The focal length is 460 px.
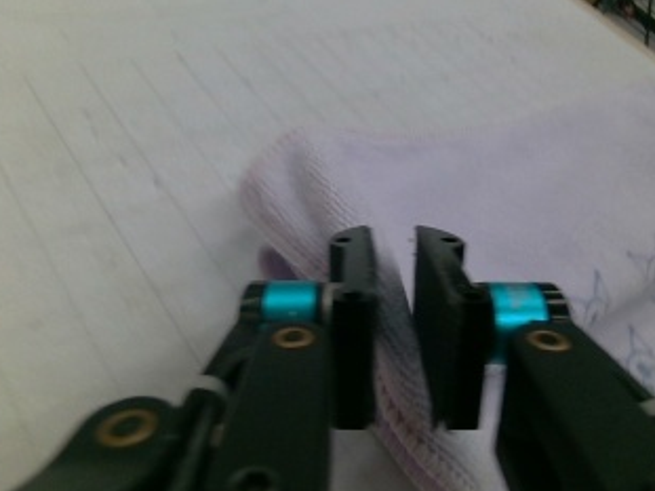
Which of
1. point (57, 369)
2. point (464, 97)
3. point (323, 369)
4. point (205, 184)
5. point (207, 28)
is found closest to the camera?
point (323, 369)

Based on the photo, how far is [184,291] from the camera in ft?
0.45

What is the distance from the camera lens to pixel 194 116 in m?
0.18

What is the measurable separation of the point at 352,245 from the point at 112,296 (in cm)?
7.6

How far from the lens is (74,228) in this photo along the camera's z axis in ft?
0.46

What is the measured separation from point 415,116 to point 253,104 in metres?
0.08

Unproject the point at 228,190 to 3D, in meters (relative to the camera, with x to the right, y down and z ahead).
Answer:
(-0.035, -0.019, 0.164)

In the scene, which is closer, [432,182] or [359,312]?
[359,312]

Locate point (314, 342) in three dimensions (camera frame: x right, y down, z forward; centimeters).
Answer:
(-0.2, 1.4, 6.7)

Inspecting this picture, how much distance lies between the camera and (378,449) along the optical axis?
120mm

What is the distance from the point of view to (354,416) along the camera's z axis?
0.08 metres

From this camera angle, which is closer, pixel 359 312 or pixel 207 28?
pixel 359 312

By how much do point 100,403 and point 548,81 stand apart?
31.5 centimetres

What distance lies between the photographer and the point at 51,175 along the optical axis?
147mm

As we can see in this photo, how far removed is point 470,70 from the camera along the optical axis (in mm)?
274

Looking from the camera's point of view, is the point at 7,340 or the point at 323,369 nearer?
the point at 323,369

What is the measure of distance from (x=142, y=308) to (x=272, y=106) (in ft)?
0.35

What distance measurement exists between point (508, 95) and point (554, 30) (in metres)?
0.15

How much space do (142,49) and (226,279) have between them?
0.385ft

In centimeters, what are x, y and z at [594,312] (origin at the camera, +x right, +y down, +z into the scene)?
(9.5, 2.4, 15.8)

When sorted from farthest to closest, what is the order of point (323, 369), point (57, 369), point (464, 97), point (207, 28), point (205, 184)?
point (464, 97), point (207, 28), point (205, 184), point (57, 369), point (323, 369)

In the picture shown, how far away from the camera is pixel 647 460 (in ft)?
0.15

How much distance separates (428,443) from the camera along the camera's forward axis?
8.6cm
